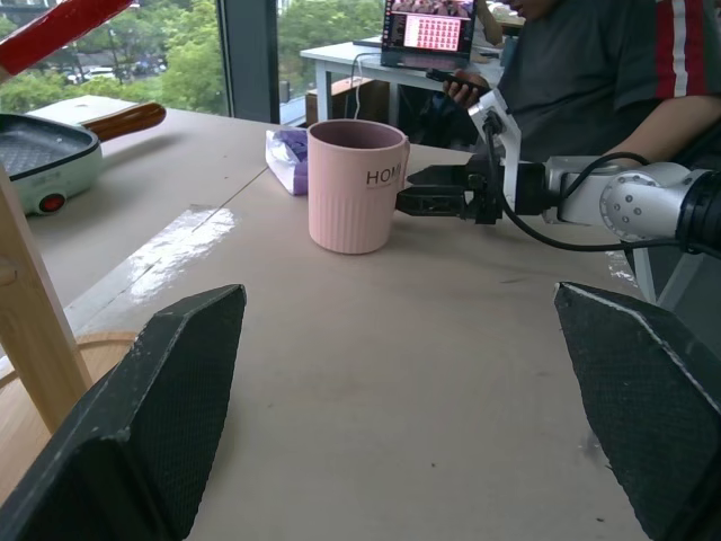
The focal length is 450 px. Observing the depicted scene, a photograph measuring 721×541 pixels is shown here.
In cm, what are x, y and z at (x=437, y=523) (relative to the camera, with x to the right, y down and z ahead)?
(3.8, 12.5, 21.9)

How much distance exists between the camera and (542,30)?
0.89 m

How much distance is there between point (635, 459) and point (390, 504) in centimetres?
17.8

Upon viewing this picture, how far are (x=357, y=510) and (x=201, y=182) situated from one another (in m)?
0.42

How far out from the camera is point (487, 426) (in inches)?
10.53

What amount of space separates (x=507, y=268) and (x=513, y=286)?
0.03 m

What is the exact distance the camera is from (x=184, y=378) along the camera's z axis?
69mm

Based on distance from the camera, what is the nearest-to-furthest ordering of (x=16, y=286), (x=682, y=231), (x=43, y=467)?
(x=43, y=467), (x=16, y=286), (x=682, y=231)

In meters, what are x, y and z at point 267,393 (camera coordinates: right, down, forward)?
(-0.057, 0.075, 0.274)

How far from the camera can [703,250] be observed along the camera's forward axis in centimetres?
33.0

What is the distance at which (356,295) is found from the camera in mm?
359

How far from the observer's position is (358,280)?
0.38 metres

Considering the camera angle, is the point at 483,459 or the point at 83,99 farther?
the point at 83,99

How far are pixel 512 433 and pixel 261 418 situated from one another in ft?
0.49

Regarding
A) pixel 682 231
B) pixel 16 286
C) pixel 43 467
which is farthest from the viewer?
pixel 682 231

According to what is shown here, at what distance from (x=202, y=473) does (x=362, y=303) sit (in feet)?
0.91

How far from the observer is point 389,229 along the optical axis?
422 mm

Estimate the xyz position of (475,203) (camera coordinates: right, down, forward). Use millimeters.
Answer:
(106, -63, 410)

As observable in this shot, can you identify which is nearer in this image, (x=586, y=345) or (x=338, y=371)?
(x=586, y=345)

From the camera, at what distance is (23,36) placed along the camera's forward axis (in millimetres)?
149

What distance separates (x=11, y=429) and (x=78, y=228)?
25.1cm

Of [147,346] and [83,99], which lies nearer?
[147,346]

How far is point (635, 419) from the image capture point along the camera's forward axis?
0.241 feet
